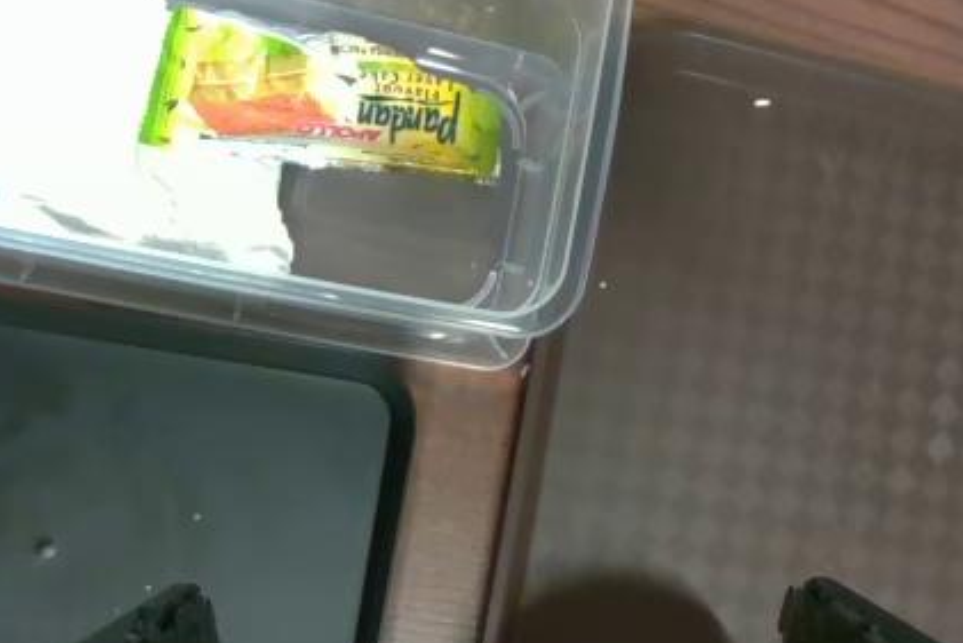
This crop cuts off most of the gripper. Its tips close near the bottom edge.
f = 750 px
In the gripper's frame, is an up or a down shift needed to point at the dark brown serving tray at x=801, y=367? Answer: down
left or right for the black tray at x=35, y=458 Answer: left
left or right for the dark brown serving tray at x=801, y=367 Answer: right
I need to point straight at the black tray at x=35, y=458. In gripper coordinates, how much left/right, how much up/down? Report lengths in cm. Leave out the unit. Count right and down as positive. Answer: -18.2, 9.2
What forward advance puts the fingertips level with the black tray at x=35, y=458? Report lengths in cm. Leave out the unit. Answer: 17.4
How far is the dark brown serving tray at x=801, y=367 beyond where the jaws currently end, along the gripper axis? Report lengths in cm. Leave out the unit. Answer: 22.7
